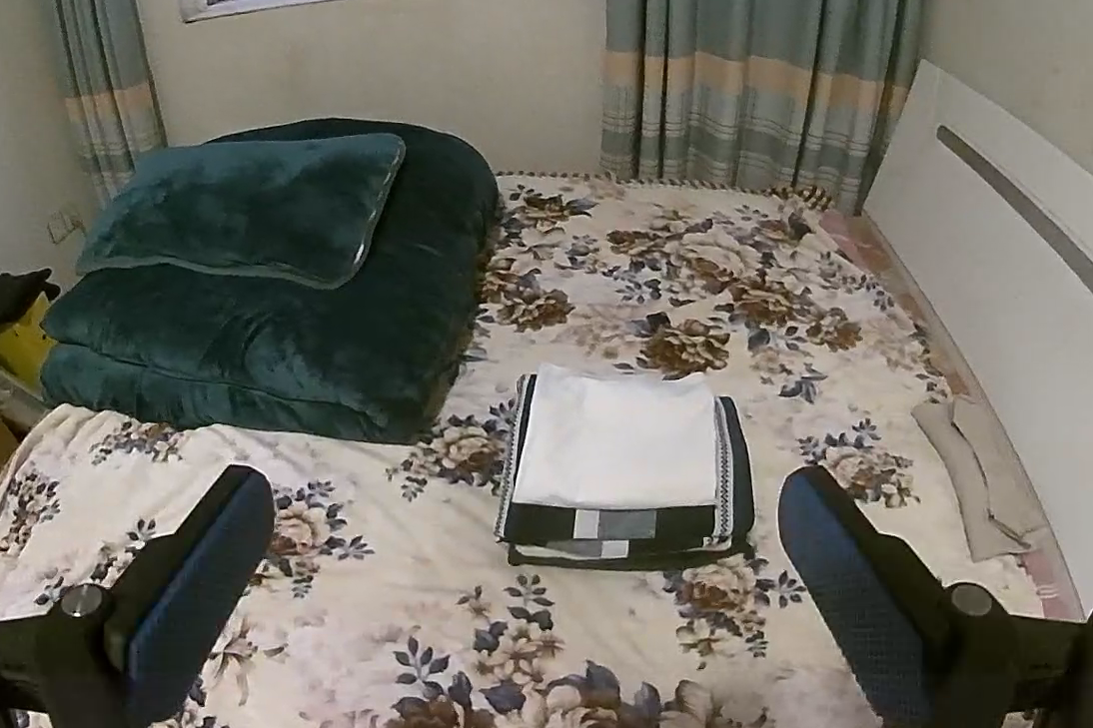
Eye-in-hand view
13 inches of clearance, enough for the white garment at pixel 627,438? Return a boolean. True
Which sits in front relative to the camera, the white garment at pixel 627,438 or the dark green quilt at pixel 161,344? white garment
